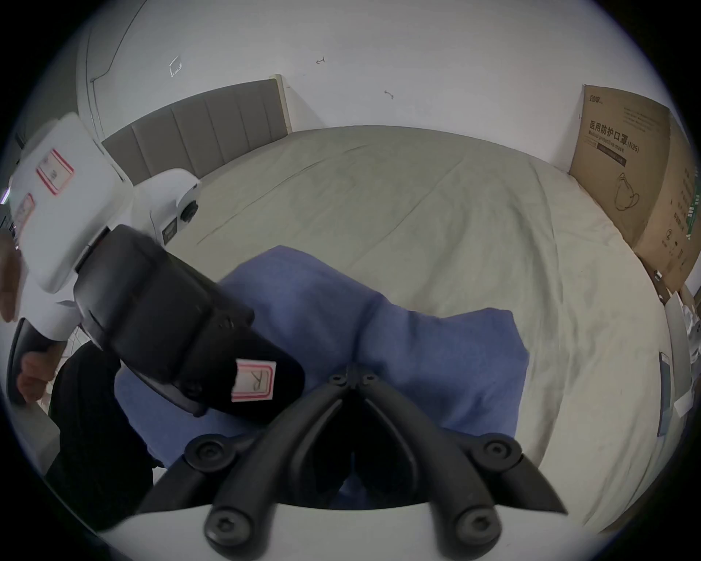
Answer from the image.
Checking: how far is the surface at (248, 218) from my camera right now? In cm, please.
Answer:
around 29.3 cm
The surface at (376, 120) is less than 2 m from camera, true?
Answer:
yes
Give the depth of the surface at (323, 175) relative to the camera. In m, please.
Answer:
around 0.370 m
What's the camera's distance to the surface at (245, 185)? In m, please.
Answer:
around 0.403 m
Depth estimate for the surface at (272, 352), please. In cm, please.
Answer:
around 10.3 cm
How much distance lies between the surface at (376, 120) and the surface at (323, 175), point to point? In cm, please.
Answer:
around 74.1 cm
